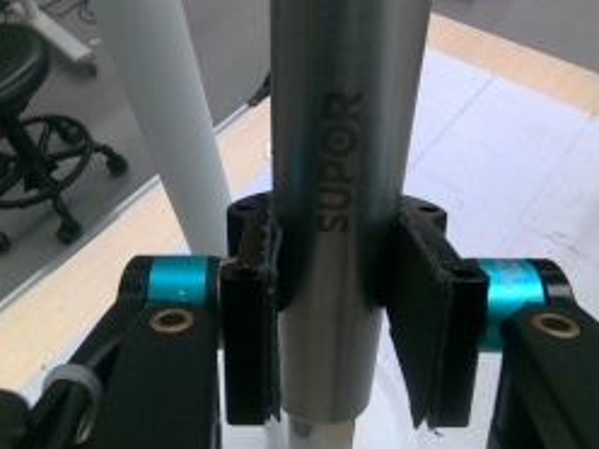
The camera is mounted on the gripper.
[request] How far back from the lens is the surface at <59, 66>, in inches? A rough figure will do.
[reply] 67 in
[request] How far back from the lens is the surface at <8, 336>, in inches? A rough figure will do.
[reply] 19 in
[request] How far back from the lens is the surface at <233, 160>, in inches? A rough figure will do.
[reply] 24 in
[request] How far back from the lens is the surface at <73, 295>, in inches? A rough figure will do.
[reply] 20 in
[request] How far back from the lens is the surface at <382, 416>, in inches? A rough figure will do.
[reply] 16 in
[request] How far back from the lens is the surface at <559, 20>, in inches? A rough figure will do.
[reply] 69 in
